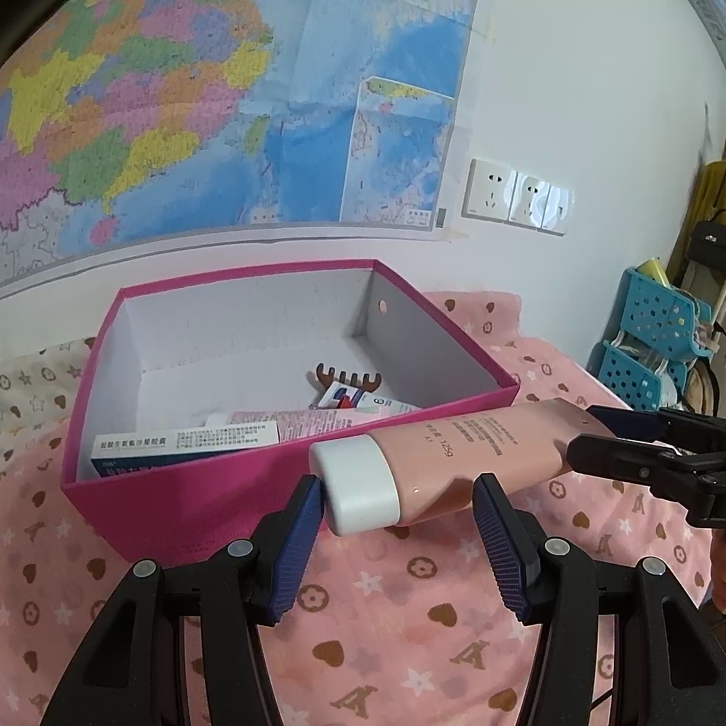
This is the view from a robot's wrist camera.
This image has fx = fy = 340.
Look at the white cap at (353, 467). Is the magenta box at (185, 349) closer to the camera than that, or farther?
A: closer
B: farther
B
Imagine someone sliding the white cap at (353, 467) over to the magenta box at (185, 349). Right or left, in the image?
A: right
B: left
B
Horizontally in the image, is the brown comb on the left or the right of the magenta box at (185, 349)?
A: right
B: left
A
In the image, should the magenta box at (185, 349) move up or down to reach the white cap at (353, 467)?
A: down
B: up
A
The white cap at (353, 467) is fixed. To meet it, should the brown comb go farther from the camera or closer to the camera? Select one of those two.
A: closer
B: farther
A
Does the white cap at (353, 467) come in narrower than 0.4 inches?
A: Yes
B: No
B
